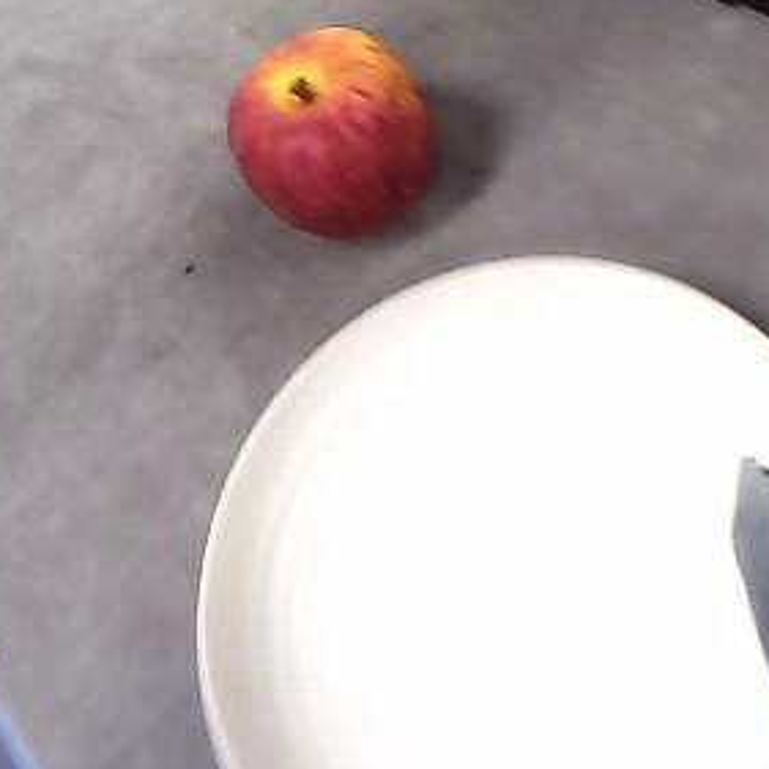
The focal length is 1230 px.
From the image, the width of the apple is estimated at 7.8 cm.
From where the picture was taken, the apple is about 42.3 cm away.
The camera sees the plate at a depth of 37.5 cm.
